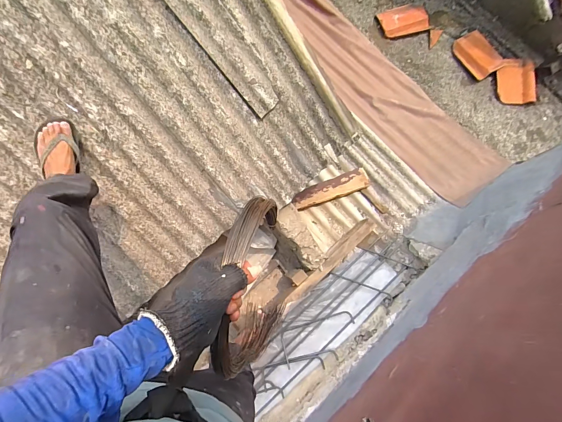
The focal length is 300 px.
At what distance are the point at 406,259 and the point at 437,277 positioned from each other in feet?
1.056

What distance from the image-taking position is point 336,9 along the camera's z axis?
186.8cm

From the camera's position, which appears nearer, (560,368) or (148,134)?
(560,368)

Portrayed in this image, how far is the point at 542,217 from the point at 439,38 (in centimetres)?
139.8

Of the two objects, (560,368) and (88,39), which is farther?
(88,39)

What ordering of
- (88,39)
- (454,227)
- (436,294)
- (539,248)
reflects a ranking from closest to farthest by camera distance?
(539,248) → (88,39) → (436,294) → (454,227)

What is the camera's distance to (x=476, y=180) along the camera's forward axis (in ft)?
4.677

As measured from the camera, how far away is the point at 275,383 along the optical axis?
125.3 centimetres

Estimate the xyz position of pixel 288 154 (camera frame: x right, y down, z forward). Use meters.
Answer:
(0.028, -0.213, 1.126)

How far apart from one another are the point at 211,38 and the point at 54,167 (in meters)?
0.598

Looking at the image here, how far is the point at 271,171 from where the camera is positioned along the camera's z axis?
3.652 ft

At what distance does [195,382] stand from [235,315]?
0.961 ft

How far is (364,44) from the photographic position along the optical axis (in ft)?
5.850

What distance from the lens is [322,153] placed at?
1.159 metres

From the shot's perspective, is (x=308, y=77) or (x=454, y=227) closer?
(x=308, y=77)

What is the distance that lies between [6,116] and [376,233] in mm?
1428

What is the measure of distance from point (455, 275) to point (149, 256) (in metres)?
1.060

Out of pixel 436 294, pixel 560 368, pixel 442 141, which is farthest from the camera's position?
pixel 442 141

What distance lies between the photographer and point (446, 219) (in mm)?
1434

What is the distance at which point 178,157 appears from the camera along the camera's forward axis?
1.002 meters

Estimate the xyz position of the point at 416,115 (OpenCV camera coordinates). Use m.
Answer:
(0.724, -0.512, 1.590)

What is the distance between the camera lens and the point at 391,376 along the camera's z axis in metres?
0.823

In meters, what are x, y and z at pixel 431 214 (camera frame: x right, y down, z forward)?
(0.741, 0.017, 1.470)
